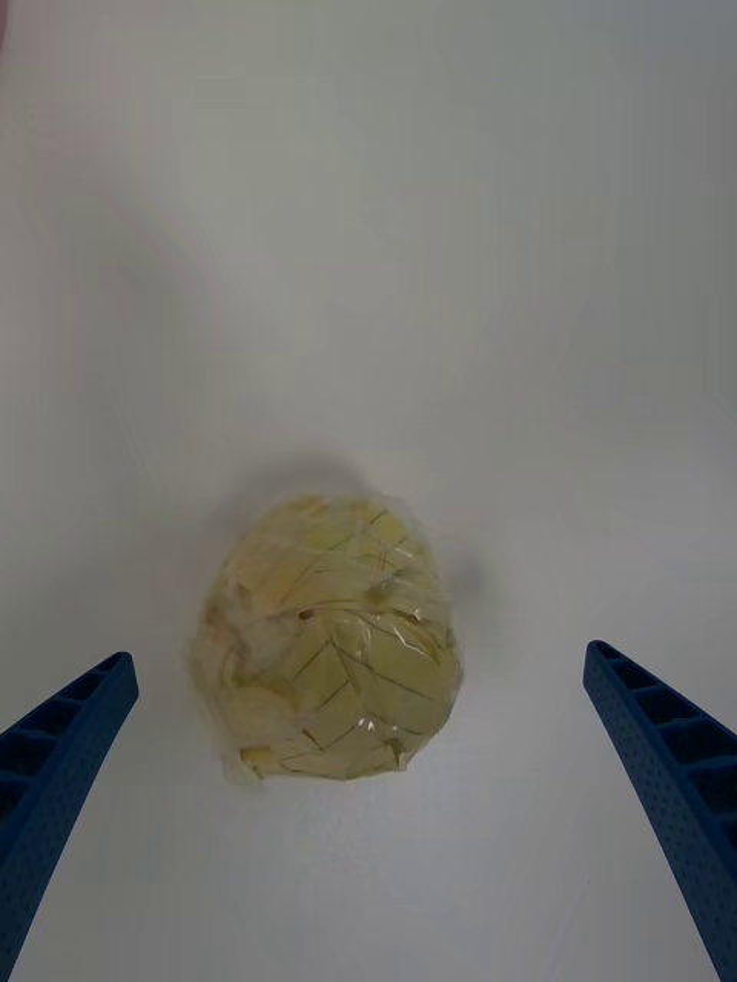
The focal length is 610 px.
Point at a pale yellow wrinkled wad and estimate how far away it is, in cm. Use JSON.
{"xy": [327, 648], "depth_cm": 11.6}
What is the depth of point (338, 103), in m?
0.193
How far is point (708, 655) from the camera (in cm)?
19.3
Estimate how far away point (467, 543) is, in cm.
18.4
